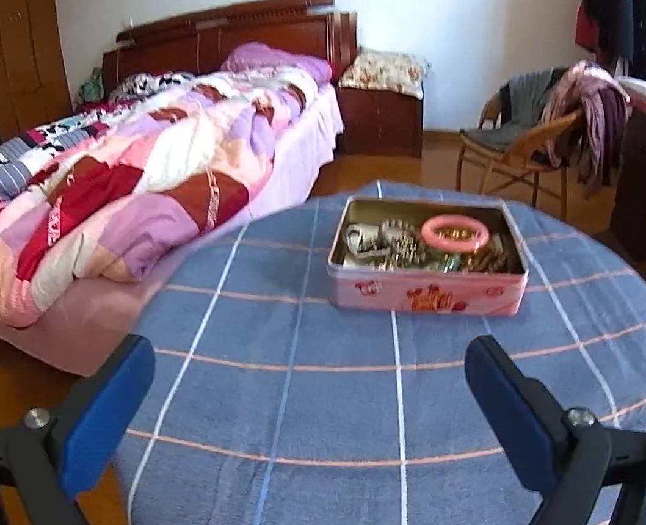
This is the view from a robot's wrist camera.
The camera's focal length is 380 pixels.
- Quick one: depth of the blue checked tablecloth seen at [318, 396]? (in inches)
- It's roughly 11.3 inches from the lens.
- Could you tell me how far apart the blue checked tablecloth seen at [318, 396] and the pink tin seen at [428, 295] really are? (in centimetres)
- Estimated: 14.1 centimetres.
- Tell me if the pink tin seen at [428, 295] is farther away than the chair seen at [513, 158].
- No
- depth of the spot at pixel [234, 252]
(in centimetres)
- Close to 43.9 centimetres.
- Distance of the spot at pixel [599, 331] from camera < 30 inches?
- Yes
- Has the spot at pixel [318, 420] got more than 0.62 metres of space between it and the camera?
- No
